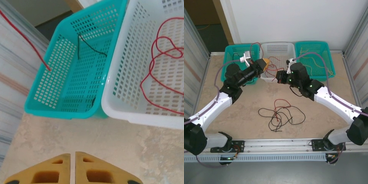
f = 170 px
| distance from fingertips to the white basket at (132,51) | 33.8 cm |
